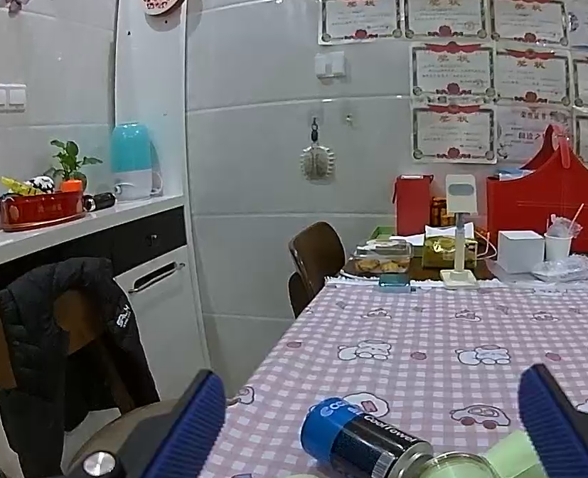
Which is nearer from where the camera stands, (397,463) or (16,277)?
(397,463)

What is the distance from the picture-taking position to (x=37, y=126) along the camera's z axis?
1265mm

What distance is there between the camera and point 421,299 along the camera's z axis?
0.82 meters

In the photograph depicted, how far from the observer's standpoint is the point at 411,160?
4.500ft

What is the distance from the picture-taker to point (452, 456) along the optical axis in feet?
0.95

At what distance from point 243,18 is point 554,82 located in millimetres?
1098

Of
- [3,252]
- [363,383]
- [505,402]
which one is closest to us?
[505,402]

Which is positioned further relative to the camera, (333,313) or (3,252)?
(3,252)

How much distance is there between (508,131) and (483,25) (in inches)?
14.31

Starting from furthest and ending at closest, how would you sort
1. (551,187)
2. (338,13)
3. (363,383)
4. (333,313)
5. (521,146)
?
(338,13) > (521,146) > (551,187) > (333,313) > (363,383)

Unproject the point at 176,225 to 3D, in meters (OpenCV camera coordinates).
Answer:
(-0.440, -0.053, 1.598)

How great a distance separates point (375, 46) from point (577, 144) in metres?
0.74

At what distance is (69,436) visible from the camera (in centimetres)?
94.8

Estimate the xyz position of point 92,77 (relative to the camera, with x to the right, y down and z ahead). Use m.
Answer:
(-0.803, -0.621, 1.498)

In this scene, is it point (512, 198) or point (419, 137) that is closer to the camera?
point (512, 198)

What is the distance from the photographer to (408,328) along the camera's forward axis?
27.39 inches

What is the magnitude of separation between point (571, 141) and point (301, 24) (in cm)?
99.1

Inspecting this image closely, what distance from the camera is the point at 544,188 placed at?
3.498 ft

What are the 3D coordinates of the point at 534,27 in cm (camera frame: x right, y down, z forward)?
(74.7, -70.7, 114.9)

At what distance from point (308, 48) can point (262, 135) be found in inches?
13.61

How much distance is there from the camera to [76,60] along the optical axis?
140.3cm

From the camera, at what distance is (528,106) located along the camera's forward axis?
1211mm

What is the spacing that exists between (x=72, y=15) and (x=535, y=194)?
5.574ft
